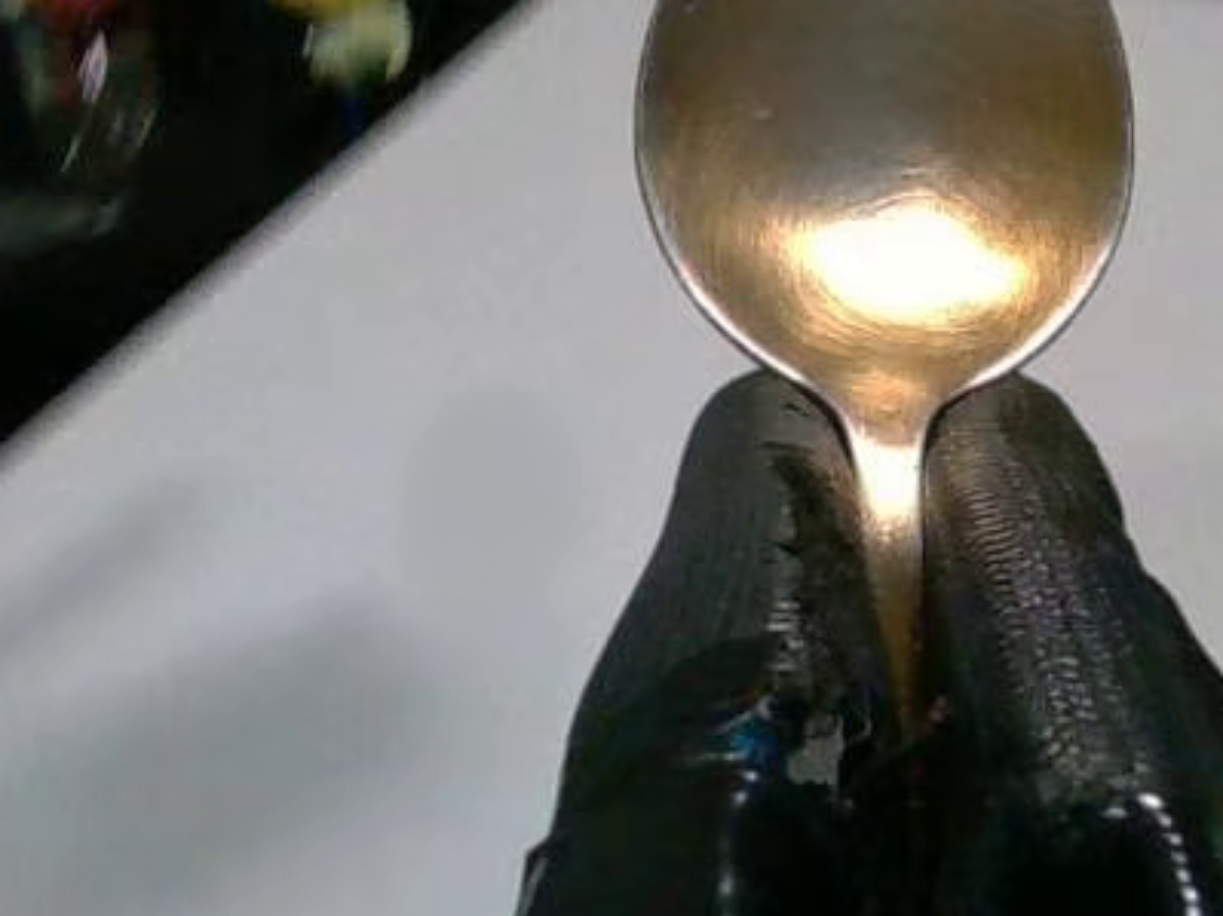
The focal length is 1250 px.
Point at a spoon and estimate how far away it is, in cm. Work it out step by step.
Position in the image: (887, 102)
Opposite edges: (717, 326), (1133, 110)
Apparent size = √((1133 - 717)² + (326 - 110)²) = 469 px
True size ≈ 4.2 cm
Depth = focal length · true size / apparent size = 1250 · 4.2 / 469 = 11.2 cm
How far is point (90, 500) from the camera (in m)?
0.326
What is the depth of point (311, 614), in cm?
29.0
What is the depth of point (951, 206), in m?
0.109
